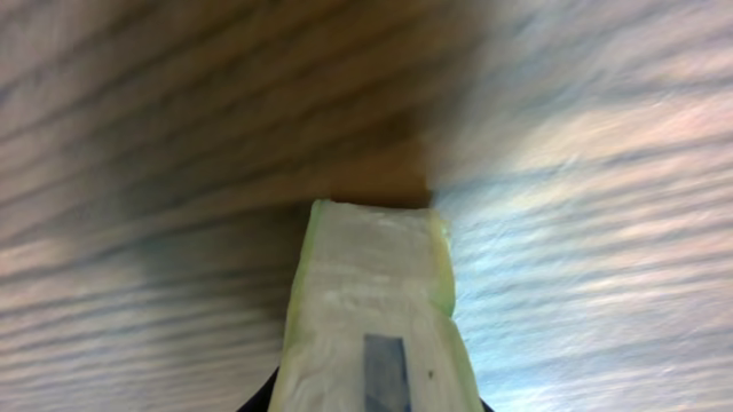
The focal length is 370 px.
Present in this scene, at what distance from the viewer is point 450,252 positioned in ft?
0.271

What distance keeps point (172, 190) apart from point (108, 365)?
65 millimetres

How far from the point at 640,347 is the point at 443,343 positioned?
0.232 ft

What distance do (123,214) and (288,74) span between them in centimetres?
4.8

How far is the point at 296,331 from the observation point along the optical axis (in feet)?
0.209

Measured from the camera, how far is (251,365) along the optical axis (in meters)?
0.103

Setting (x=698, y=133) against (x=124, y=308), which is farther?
(x=124, y=308)

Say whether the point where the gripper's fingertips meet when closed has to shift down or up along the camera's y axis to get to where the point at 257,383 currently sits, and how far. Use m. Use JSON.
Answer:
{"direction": "down", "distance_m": 0.018}

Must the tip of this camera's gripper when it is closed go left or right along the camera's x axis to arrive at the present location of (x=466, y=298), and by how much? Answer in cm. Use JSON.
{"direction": "right", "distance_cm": 2.5}

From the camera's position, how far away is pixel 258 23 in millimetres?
60

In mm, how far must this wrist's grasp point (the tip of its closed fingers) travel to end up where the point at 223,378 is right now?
44

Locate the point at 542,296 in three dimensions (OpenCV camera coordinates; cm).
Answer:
(4.2, 2.2, 8.9)

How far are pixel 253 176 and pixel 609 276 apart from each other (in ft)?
0.271

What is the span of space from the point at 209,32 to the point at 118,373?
100 millimetres

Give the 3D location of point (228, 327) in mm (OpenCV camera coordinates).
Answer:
(-36, 31, 96)

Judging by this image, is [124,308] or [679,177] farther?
[124,308]

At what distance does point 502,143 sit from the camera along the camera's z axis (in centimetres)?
7.0

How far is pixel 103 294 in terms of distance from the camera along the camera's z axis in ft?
0.297

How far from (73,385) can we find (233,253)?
7.4 centimetres

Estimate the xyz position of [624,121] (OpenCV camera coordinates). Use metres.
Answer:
(0.047, -0.016, 0.067)

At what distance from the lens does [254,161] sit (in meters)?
0.073

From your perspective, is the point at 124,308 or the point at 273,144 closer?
the point at 273,144

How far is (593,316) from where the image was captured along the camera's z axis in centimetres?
9.2

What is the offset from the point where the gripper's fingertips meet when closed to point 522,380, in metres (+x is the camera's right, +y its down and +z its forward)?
(0.045, 0.015, 0.009)

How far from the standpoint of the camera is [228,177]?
7.4 cm
